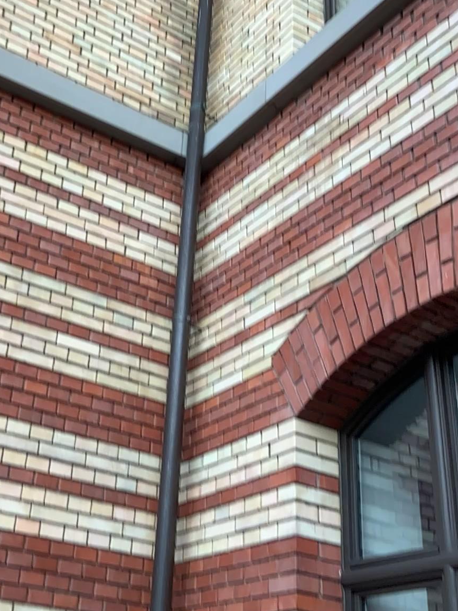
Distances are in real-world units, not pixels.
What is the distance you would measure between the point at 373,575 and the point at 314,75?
2.55m

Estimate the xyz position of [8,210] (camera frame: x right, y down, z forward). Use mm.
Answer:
(-1154, -494, 4349)

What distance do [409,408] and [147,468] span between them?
52.0 inches

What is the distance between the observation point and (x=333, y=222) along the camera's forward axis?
3.97m

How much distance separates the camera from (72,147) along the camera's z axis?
4.73 metres

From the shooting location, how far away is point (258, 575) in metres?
3.67

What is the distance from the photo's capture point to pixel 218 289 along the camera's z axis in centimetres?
469

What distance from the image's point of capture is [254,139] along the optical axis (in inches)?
192

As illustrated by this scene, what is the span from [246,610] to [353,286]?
1.43 metres

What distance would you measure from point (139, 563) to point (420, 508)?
1.34 m

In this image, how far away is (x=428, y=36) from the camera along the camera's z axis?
375 cm

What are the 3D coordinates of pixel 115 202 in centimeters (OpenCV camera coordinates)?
(-65, -59, 479)

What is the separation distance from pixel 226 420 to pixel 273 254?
862 millimetres

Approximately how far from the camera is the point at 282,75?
474cm

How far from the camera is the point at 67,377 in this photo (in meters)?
4.26

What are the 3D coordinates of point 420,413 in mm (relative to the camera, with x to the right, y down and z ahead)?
(899, 498, 4103)

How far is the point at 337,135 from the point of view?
4.16 m
